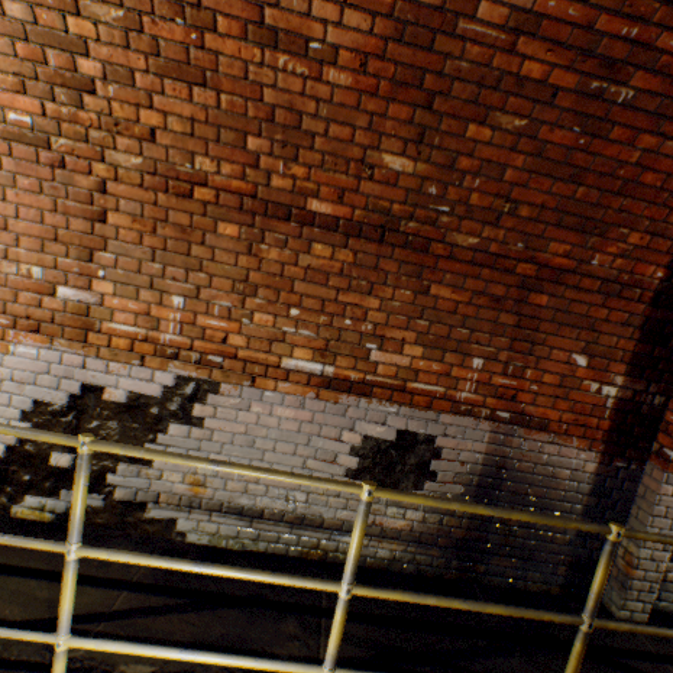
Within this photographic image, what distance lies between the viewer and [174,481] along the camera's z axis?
3.53m

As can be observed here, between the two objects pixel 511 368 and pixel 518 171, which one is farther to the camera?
pixel 511 368

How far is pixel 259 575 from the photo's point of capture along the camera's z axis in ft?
6.90

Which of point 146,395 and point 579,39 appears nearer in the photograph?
point 579,39

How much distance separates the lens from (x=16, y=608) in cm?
263

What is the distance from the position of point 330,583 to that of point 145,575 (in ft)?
5.35

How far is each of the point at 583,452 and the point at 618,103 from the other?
2.43 meters

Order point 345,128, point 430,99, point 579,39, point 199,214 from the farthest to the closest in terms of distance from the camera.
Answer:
point 199,214
point 345,128
point 430,99
point 579,39

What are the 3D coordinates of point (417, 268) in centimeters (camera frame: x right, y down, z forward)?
(58, -46, 324)

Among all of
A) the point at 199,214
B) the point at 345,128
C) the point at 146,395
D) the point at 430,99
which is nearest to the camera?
the point at 430,99

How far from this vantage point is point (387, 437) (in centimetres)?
341

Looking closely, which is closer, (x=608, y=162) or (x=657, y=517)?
(x=608, y=162)

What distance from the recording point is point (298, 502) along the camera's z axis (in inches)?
139

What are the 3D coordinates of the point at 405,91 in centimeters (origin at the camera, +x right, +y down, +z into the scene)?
(40, -133, 266)

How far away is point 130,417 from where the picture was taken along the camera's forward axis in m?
3.48

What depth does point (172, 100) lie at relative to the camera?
2892 mm

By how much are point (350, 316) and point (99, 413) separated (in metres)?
1.95

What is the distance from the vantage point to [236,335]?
3.41 meters

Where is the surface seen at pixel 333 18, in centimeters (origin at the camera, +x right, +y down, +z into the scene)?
(0, -156, 247)

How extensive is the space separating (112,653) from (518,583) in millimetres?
2985

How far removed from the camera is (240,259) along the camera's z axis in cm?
330

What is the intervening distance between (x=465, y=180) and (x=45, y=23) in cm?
241

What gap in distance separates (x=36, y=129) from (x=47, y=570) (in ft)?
8.92
